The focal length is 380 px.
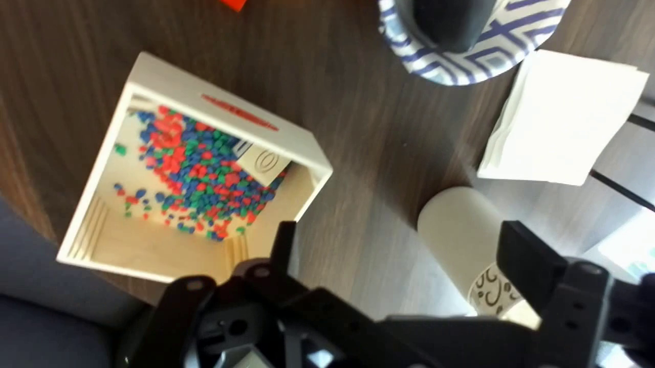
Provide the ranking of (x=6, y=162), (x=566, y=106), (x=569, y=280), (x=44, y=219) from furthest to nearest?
(x=566, y=106)
(x=44, y=219)
(x=6, y=162)
(x=569, y=280)

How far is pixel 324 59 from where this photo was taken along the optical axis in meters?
0.274

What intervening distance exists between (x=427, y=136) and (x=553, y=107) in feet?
0.421

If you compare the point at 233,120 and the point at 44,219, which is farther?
the point at 44,219

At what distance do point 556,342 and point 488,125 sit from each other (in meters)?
0.307

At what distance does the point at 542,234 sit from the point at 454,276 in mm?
208

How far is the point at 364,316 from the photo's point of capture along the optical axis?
89 millimetres

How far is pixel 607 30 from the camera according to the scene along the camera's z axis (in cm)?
32.8

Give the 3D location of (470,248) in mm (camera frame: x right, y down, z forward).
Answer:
(122, 54, 329)

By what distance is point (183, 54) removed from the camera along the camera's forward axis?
24.6 cm

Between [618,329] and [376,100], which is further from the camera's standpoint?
[376,100]

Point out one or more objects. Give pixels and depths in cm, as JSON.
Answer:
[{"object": "wooden box", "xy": [228, 105], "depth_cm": 24.7}, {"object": "pale block", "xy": [264, 164], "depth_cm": 26.8}, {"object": "white bowl", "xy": [444, 69], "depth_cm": 25.0}]

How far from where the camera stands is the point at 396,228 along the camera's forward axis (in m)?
0.398

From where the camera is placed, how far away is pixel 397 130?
328 millimetres

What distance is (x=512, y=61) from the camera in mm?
263

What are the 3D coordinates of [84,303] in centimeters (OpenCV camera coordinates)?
(-70.6, 33.6, 108.0)

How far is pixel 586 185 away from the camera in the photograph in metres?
0.444

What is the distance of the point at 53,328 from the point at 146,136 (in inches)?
42.36
